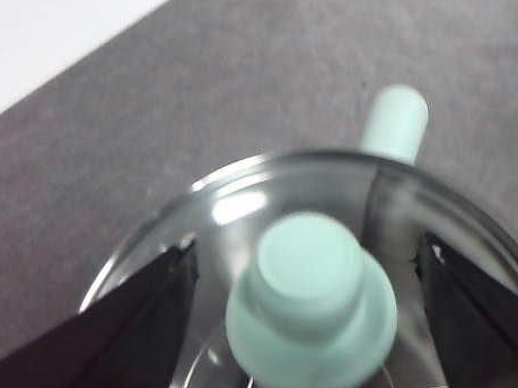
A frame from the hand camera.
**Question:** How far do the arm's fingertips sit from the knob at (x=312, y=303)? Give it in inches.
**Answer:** 0.7 inches

